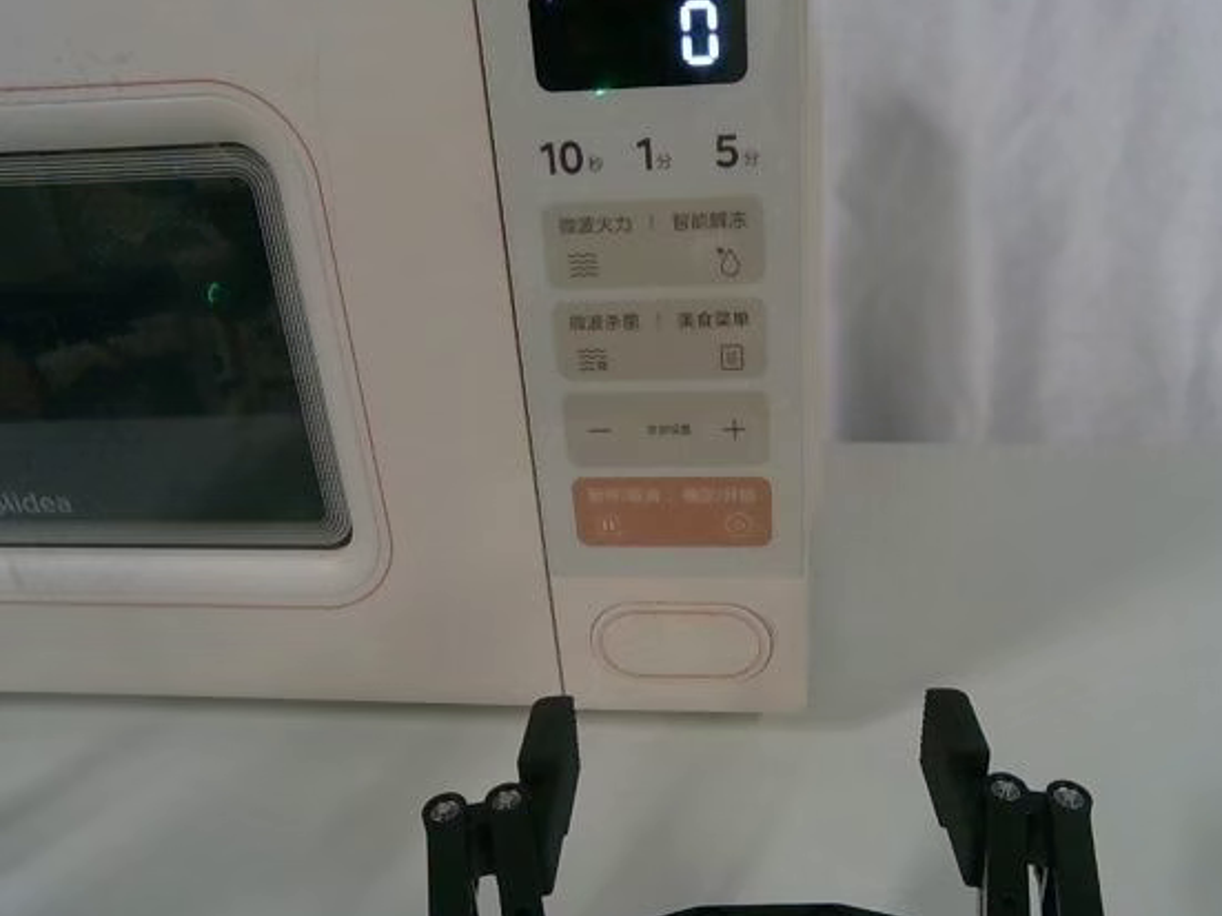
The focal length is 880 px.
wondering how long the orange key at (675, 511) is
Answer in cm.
5.8 cm
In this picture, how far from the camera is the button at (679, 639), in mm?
278 mm
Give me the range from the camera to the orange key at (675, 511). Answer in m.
0.259 m
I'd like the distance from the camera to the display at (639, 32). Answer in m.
0.210 m
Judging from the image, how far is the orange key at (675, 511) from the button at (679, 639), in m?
0.047 m
